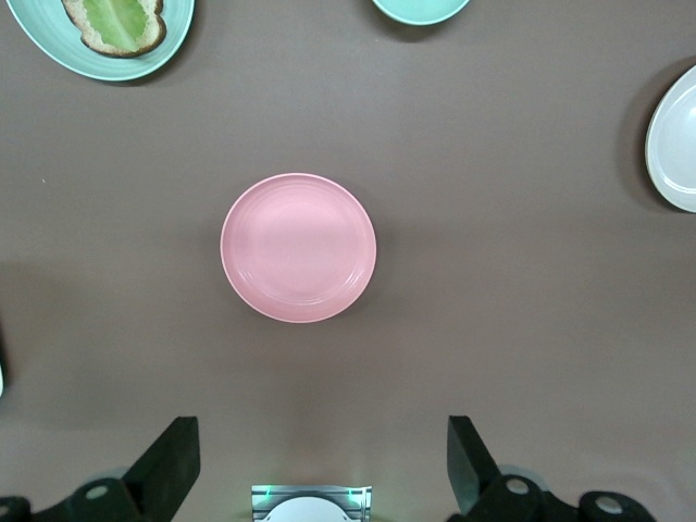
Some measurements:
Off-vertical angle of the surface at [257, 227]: 84 deg
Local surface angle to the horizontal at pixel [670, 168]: 2 deg
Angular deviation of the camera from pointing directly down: 16 deg
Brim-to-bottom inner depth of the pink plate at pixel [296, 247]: 20 mm
